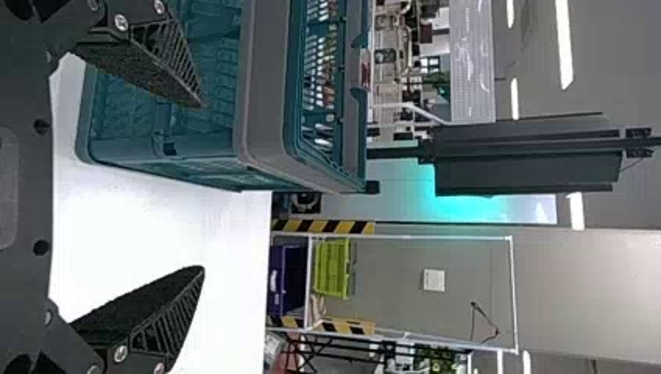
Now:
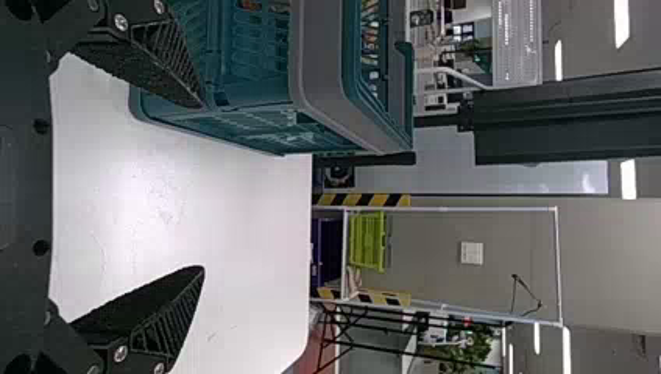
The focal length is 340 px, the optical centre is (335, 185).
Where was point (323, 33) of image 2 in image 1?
[268, 96]
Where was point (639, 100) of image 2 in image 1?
[577, 142]
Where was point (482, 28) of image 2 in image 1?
[447, 62]
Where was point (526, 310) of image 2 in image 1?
[485, 338]
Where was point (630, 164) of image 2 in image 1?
[578, 197]
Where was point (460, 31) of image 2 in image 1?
[427, 64]
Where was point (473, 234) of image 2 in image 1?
[435, 262]
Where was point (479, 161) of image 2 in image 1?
[439, 192]
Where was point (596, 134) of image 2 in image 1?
[542, 171]
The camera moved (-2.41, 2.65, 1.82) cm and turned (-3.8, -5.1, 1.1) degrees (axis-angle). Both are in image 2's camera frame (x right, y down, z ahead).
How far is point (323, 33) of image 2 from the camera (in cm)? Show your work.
In image 1: (268, 96)
Lens distortion: small
Without the rotation = (268, 96) rotated by (3.8, 5.1, -1.1) degrees = (296, 74)
Disparity in y = 74 - 33 = 41 px
Pixels from centre = 74 - 185 = -111 px
Depth = (focal length * move down - pixels from centre * move ahead) / disparity = (340 * 2.65 - (-111) * 1.82) / 41 = (901 - (-202.02)) / 41 = 1103.02 / 41 = 26.9 cm
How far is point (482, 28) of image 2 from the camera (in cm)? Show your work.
In image 1: (447, 62)
Lens distortion: small
Without the rotation = (447, 62) rotated by (3.8, 5.1, -1.1) degrees = (483, 28)
Disparity in x = 483 - 482 = 1 px, too small to triangulate
Estimated depth ≈ 712.6 cm
